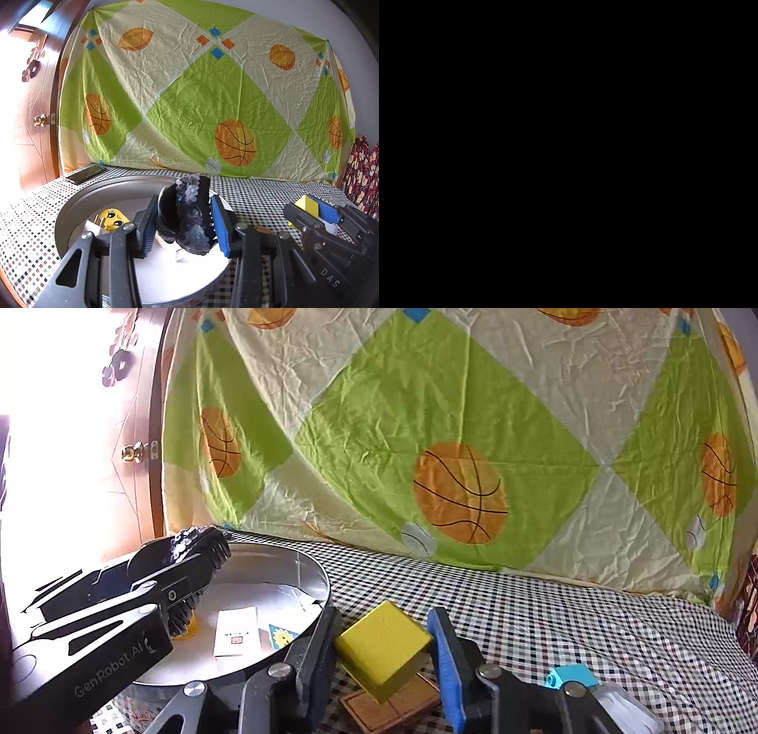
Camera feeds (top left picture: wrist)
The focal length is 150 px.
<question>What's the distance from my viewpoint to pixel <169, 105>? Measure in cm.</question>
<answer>Its depth is about 43.6 centimetres.</answer>
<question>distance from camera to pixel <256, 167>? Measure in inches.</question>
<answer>18.9 inches from the camera.</answer>
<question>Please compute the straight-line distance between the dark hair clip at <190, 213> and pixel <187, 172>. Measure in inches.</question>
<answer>approx 16.6 inches</answer>
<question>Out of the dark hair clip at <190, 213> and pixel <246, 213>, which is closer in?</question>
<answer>The dark hair clip at <190, 213>, I think.</answer>
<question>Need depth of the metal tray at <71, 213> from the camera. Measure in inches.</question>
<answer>Somewhere near 6.7 inches.</answer>
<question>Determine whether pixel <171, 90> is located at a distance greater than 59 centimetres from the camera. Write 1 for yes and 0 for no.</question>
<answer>0</answer>
